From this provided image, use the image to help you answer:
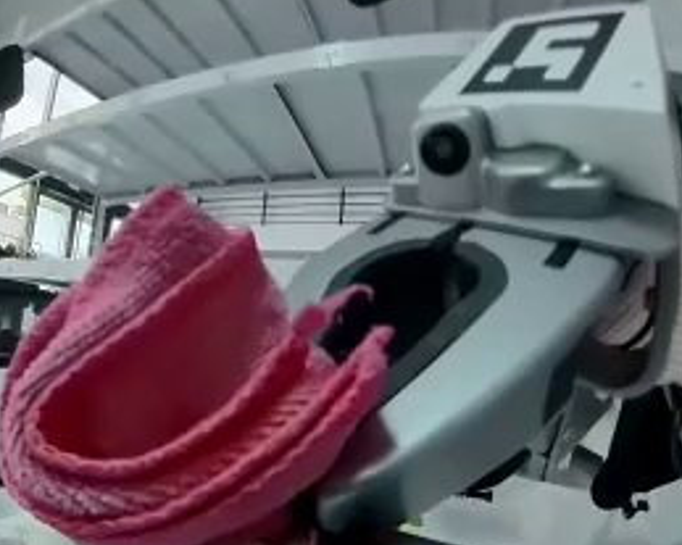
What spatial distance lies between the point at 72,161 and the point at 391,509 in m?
1.35

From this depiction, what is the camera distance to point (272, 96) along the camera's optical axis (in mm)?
841

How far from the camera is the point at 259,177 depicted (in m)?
1.30

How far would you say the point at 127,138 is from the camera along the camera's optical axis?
96.5 cm

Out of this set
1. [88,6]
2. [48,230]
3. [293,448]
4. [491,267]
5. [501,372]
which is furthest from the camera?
[48,230]

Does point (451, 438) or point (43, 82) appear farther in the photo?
point (43, 82)

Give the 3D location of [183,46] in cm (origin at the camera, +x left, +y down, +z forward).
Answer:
(43.3, -74.1, 115.0)

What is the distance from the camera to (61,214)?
400.7 centimetres

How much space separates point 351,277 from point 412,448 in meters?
0.06

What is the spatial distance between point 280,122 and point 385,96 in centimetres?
25.6

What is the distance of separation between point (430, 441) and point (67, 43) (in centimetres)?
148.2

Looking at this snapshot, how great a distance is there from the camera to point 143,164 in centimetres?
114.6

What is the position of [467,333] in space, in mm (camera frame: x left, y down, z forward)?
(-29, 13, 98)

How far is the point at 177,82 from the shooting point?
79.4 centimetres

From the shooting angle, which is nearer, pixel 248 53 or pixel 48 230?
pixel 248 53

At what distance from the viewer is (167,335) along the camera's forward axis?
6.5 cm

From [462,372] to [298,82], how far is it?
825 mm

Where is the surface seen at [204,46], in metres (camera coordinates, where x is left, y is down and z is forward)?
(0.369, -0.734, 1.168)

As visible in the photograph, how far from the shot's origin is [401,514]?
0.267 ft

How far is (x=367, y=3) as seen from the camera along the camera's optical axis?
74.0 centimetres

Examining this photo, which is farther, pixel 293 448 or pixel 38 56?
pixel 38 56

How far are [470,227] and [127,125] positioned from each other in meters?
1.00

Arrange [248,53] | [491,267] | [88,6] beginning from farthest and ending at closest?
[248,53]
[88,6]
[491,267]
